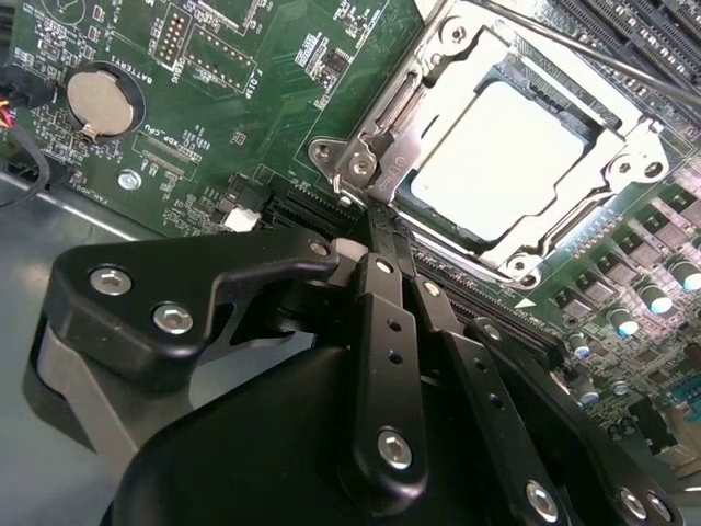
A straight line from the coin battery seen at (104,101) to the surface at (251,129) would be 4.5 centimetres long.
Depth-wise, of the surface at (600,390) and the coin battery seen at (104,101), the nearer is the coin battery seen at (104,101).
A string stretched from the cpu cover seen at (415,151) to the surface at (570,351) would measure 11.5 centimetres.
